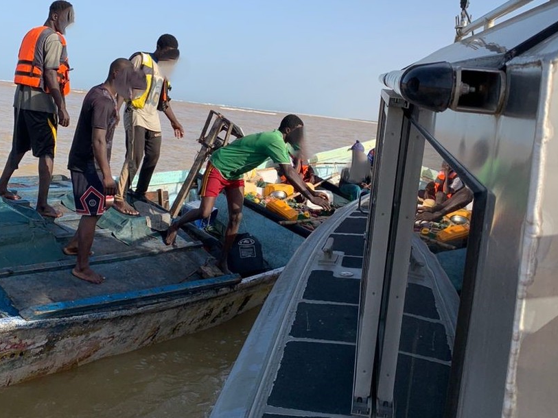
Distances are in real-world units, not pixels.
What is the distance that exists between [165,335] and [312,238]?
5.03ft

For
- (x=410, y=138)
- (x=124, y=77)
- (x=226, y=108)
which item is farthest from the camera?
(x=226, y=108)

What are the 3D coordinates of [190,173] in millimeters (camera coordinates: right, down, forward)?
(-977, -398, 6039)

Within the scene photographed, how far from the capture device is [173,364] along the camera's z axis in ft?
15.3

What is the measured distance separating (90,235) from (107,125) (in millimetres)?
848

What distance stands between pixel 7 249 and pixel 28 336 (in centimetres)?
96

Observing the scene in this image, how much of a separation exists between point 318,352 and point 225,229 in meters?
3.75

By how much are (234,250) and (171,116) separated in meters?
2.08

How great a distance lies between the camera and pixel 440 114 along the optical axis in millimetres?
1222

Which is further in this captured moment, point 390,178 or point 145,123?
point 145,123

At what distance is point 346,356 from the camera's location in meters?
2.57

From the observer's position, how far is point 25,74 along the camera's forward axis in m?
5.01

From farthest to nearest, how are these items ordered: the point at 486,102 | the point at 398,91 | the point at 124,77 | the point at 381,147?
the point at 124,77, the point at 381,147, the point at 398,91, the point at 486,102

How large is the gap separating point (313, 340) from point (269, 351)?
0.78ft

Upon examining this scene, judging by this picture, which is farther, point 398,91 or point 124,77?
point 124,77

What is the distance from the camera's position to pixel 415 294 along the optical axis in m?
1.64

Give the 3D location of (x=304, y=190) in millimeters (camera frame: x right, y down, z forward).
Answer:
(239, -171, 5089)

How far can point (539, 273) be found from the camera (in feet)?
2.00

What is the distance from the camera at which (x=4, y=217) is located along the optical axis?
456 cm

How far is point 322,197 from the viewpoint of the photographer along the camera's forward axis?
5.68m

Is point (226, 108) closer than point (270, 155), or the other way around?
point (270, 155)

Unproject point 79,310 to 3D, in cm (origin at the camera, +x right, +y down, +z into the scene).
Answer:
(-142, 72, 393)

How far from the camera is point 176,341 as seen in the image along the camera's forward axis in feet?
16.2
